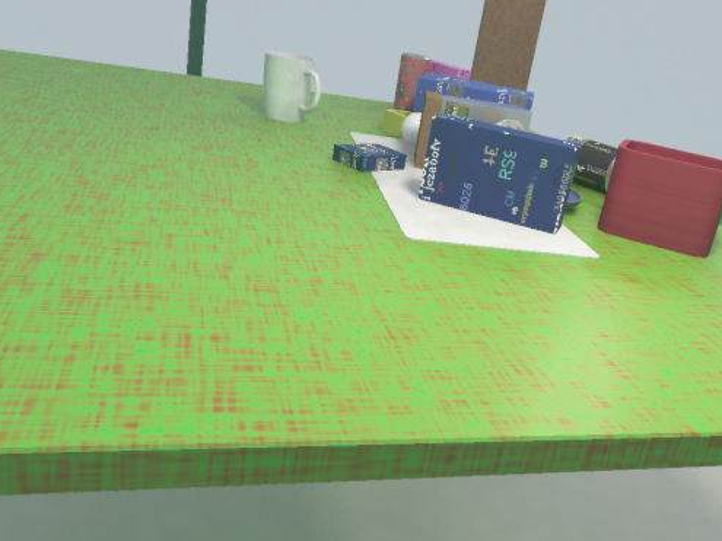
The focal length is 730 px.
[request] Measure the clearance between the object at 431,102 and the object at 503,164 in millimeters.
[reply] 138 millimeters.
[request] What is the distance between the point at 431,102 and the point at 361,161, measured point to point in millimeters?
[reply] 145 millimeters.
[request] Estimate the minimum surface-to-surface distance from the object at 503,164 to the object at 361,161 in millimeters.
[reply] 104 millimeters.
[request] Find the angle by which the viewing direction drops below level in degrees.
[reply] 21 deg.
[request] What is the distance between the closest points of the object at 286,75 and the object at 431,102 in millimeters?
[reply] 208 millimeters.
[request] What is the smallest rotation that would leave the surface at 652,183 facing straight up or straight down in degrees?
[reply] 90 deg.
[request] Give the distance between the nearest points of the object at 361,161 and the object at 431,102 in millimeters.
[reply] 28 millimeters.
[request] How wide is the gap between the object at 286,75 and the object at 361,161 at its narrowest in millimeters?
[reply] 206 millimeters.
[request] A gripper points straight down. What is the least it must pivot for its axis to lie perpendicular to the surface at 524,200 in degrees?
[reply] 90 deg.
